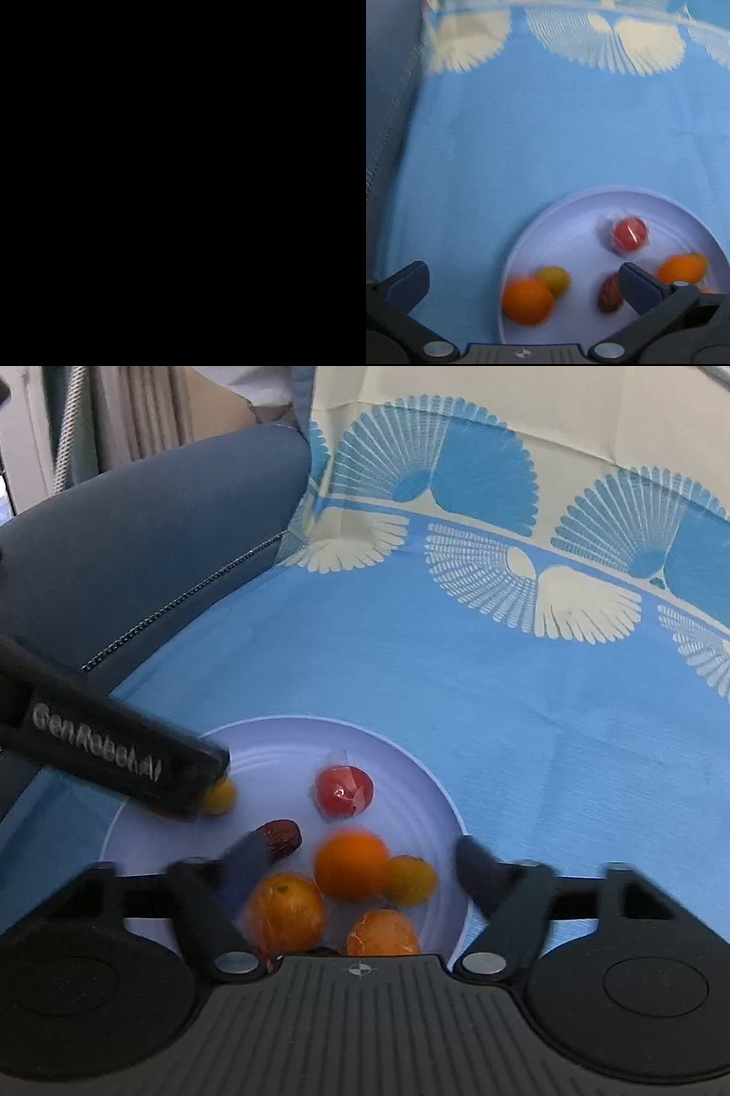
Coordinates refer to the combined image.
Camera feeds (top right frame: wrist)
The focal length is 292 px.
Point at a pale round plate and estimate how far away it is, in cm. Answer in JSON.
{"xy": [613, 194], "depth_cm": 24.0}
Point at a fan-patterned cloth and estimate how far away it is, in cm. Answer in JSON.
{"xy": [574, 129], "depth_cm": 31.4}
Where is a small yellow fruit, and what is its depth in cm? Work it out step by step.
Location: (555, 279)
Endpoints: (544, 266), (566, 292)
Apparent span = sqrt((566 - 544)**2 + (292 - 266)**2) = 34 px
True span ~ 2.6 cm
Depth = focal length * true span / apparent span = 292 * 2.6 / 34 = 22.3 cm
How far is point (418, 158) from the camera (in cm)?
28.4
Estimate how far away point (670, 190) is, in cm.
27.1
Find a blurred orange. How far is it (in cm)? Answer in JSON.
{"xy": [529, 300], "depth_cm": 18.8}
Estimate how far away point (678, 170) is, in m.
0.283
